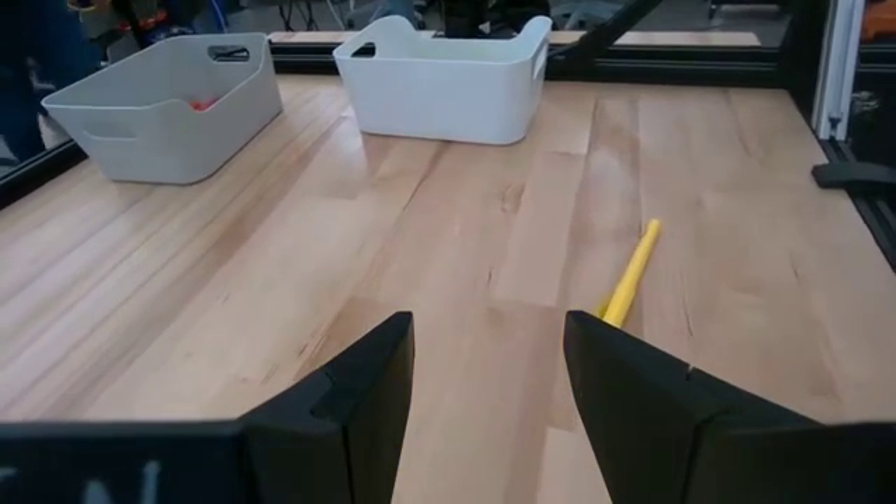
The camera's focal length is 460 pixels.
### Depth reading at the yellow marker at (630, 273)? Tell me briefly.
About 0.291 m from the camera.

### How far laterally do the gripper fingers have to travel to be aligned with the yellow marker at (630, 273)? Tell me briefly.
Probably 0.104 m to the right.

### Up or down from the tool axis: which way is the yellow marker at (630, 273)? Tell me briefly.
It's down in the gripper's frame.

